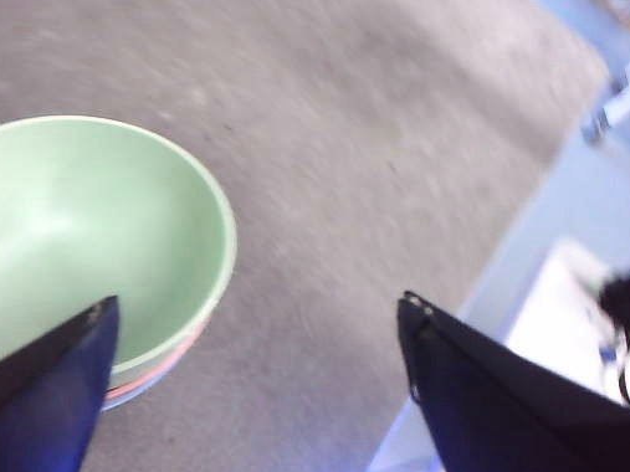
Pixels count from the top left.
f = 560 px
<question>Say whether the green bowl at (54,227) is left of the gripper.</question>
<answer>yes</answer>
<question>would 40 cm of forward travel leave the gripper short of the green bowl at (54,227)</question>
<answer>no</answer>
